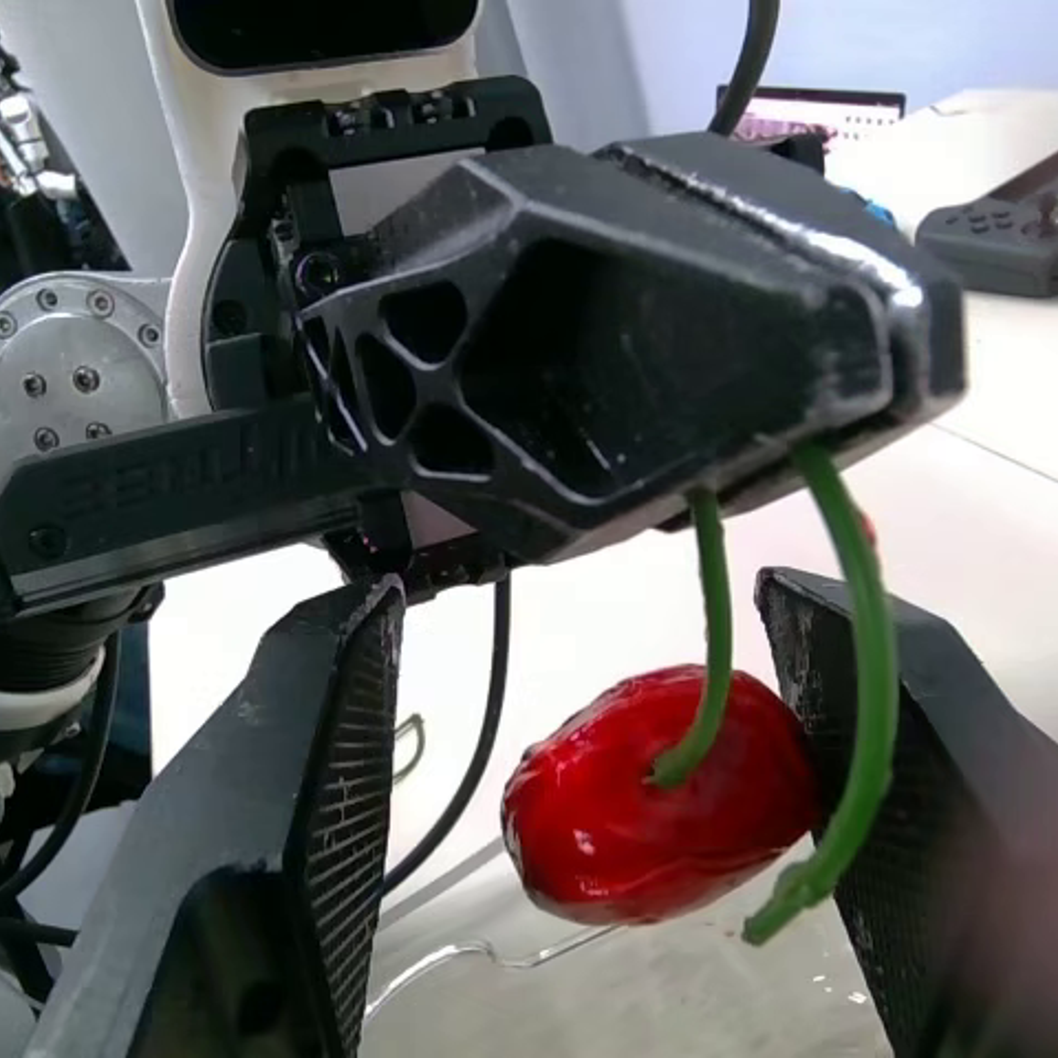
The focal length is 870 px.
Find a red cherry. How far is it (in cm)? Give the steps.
Location: (649, 796)
Edges: (525, 886), (789, 710)
Apparent size = √((789 - 525)² + (886 - 710)²) = 317 px
Physical size ≈ 3.0 cm
Distance = focal length × physical size / apparent size = 870 × 3.0 / 317 = 8.2 cm
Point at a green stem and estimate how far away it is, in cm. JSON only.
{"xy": [717, 620], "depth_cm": 7.5}
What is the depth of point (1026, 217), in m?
0.451
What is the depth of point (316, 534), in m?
0.117
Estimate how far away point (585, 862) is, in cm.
7.6
